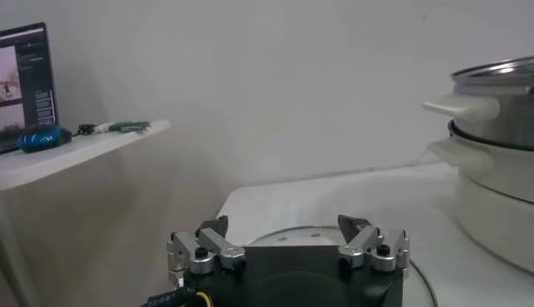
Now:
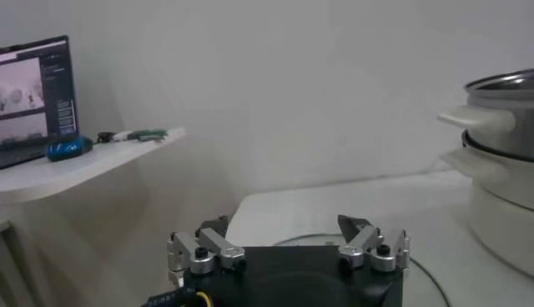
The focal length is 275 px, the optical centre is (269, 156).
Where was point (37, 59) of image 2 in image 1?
[12, 48]
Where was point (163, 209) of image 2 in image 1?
[150, 204]
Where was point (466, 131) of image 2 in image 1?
[452, 121]
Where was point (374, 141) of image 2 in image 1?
[362, 134]
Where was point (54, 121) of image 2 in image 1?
[32, 112]
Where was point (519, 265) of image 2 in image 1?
[503, 254]
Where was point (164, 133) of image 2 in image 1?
[147, 124]
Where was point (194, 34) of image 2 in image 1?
[179, 24]
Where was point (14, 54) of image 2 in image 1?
out of view
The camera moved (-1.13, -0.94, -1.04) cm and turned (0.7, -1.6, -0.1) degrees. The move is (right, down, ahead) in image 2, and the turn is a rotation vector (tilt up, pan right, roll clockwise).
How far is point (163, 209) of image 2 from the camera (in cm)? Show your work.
Match in image 1: (150, 204)
Lens distortion: small
Corrected for the turn = (150, 204) rotated by (-0.7, 1.6, 0.1) degrees = (159, 207)
Parallax in x = 159 - 163 = -4 px, too small to triangulate
Estimated depth ~ 79.7 cm
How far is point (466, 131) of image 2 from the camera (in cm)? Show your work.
Match in image 1: (452, 121)
Lens distortion: small
Corrected for the turn = (452, 121) rotated by (-0.7, 1.6, 0.1) degrees = (463, 124)
Parallax in y = 124 - 131 = -7 px, too small to triangulate
Estimated depth ~ 39.0 cm
